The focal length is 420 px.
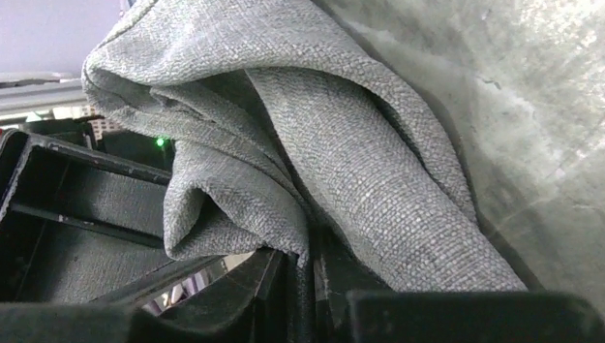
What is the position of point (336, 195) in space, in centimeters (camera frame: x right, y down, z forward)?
(0.8, 0.6, 9.7)

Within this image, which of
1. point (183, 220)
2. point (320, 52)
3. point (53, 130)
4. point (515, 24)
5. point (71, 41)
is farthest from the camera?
point (71, 41)

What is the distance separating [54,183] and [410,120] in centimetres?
12.6

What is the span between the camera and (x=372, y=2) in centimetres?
10.9

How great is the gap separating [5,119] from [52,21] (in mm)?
179

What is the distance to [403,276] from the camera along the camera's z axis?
0.086m

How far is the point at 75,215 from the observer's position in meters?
0.149

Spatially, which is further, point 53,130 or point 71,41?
point 71,41

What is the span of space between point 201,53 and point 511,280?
87 millimetres

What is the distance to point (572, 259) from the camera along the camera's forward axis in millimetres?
71

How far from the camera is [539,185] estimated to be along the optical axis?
75 millimetres

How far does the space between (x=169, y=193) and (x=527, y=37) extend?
0.337 ft

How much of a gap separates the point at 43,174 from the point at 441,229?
5.20 inches

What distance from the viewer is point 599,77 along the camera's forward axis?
2.43 inches

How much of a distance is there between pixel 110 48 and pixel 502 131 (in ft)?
0.383

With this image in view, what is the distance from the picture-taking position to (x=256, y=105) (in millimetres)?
131

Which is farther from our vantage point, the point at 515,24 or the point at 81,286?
the point at 81,286

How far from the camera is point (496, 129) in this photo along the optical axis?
0.266 feet

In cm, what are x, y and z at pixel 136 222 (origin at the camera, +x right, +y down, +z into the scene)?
(-5.7, 1.8, 14.7)

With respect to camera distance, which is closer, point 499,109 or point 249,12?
point 499,109

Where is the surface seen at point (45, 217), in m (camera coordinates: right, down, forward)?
(-0.086, 0.015, 0.143)

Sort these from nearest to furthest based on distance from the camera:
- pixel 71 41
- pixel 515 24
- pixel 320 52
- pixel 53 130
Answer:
pixel 515 24 → pixel 320 52 → pixel 53 130 → pixel 71 41

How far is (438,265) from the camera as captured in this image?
3.20 inches
